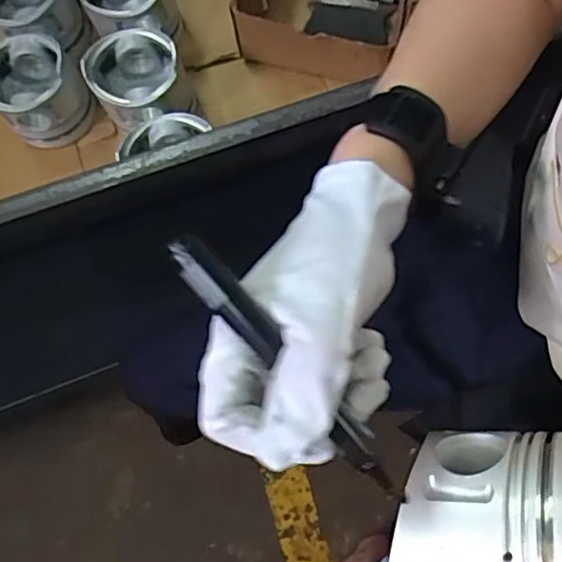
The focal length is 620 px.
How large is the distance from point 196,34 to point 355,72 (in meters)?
0.229

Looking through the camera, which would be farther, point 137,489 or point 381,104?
point 137,489

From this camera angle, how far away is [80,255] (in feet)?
1.803

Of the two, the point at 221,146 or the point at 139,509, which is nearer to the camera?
the point at 221,146

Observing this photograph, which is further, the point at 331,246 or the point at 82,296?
the point at 82,296

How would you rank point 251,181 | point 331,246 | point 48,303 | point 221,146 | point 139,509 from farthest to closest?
point 139,509 → point 48,303 → point 251,181 → point 221,146 → point 331,246

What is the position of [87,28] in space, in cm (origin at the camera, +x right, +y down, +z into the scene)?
(-24.5, -32.4, 83.8)

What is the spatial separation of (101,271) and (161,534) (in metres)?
0.605

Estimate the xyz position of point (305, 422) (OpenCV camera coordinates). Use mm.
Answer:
(10, 52, 228)

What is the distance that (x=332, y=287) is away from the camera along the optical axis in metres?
0.244

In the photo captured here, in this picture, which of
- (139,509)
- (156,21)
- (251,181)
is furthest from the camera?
(139,509)

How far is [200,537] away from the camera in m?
1.012

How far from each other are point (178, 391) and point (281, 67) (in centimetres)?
44.2

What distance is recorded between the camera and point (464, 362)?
0.482 m

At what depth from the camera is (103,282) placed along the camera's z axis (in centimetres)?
61.2

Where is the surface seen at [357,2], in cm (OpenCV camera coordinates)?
(10.2, -36.7, 81.7)

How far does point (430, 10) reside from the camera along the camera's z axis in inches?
13.46

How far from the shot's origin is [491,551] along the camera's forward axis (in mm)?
271

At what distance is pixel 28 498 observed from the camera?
1.060m

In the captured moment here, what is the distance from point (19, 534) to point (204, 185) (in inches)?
32.33

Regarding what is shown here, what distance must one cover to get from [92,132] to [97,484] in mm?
581

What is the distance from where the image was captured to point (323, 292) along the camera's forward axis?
244mm

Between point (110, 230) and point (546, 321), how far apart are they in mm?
347
